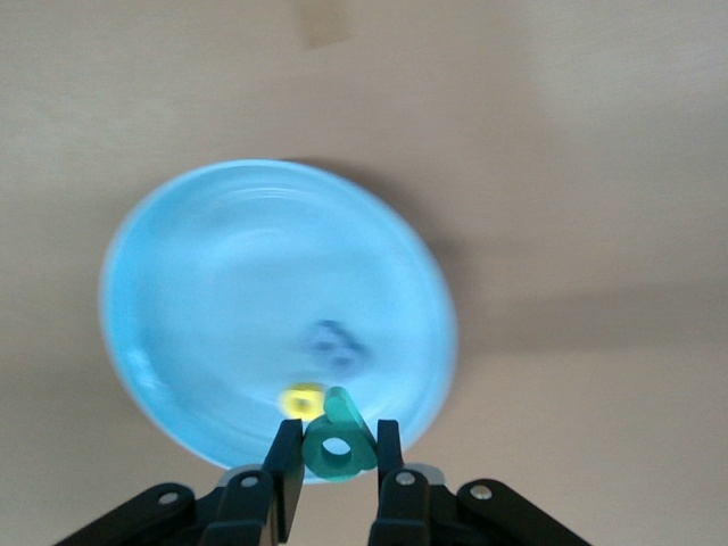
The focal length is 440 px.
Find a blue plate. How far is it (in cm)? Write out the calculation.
Pixel: (258, 278)
Edges: (103, 328), (445, 290)
Span in pixels = √((445 - 103)² + (328 - 290)²) = 344 px
Actual span ≈ 19.6 cm
Depth = focal length · actual span / span in pixels = 440 · 19.6 / 344 = 25.1 cm
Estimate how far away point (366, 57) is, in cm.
21.6
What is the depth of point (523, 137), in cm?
21.9
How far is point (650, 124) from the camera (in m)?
0.211
